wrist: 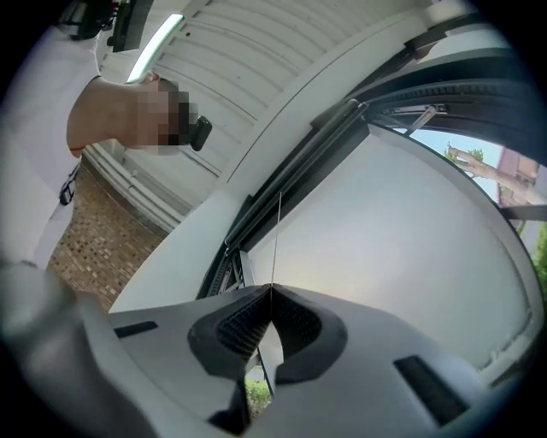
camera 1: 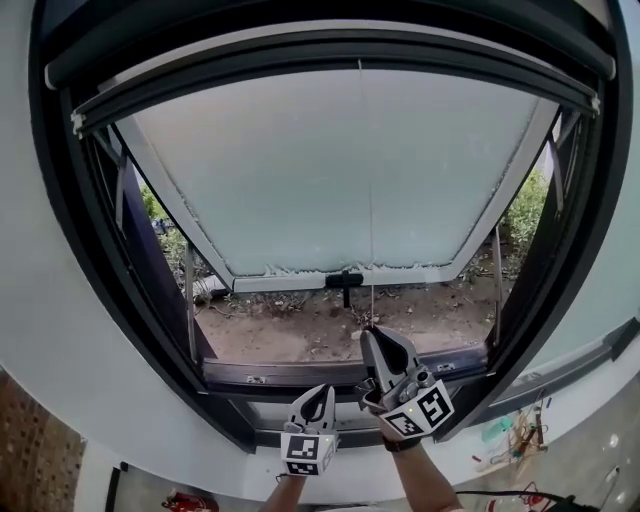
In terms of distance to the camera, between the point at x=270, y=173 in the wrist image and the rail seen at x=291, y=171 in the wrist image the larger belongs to the point at x=270, y=173 in the wrist image.
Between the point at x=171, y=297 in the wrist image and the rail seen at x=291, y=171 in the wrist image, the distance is 634 millimeters.
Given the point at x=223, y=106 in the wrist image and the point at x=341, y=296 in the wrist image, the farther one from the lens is the point at x=223, y=106 in the wrist image.
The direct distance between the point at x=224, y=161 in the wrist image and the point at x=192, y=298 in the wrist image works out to 1414 millimeters.
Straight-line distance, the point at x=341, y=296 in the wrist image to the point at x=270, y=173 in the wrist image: 1115 millimeters.
